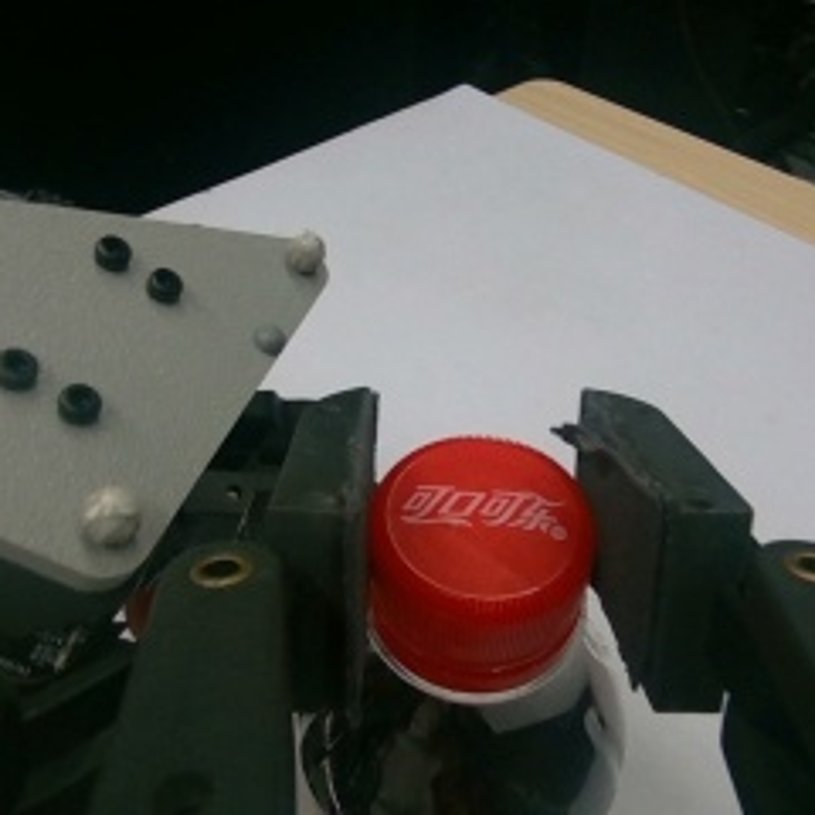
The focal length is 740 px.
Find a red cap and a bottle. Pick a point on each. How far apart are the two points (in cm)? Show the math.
Red cap: pixel (480, 521), depth ~ 10.7 cm
Bottle: pixel (480, 731), depth ~ 11.3 cm
Offset in the image plane ~ 3.3 cm
Depth offset = 11.3 - 10.7 = 0.6 cm
Total distance = sqrt(offset in the image plane**2 + depth offset**2) = sqrt(3.3**2 + 0.6**2) = 3.4 cm
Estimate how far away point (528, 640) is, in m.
0.101
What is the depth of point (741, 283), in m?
0.419
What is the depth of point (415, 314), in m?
0.413
